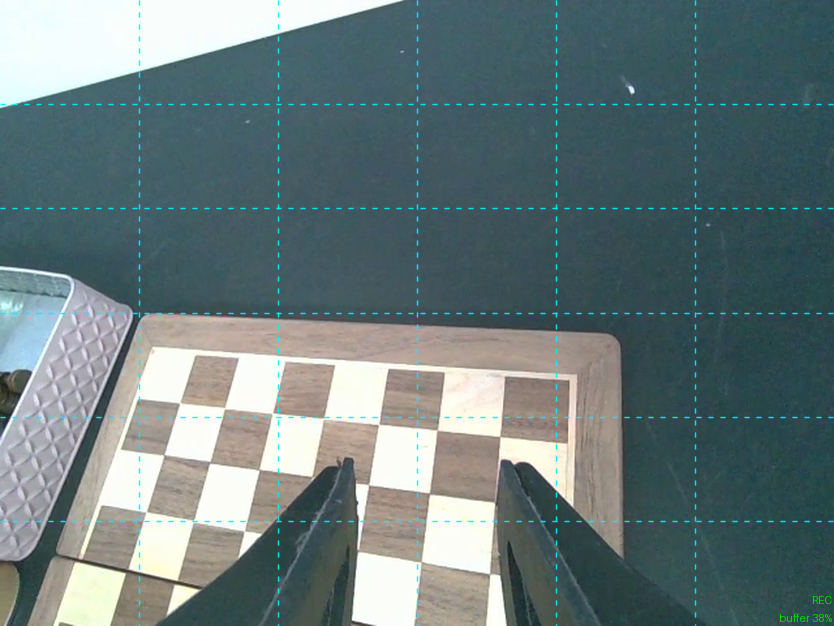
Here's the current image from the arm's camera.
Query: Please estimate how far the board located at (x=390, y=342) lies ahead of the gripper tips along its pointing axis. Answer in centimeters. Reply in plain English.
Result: In the pointing direction, the distance still to close between the jaws and the board located at (x=390, y=342) is 17.0cm.
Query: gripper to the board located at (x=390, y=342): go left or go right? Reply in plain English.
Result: With the gripper as reference, the board located at (x=390, y=342) sits to the left.
